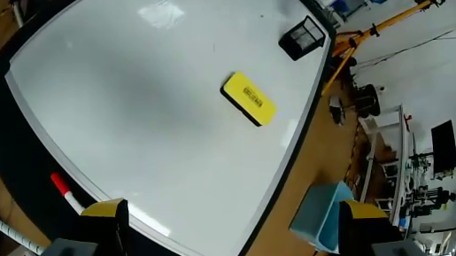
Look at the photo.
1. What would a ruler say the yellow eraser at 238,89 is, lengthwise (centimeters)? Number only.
11
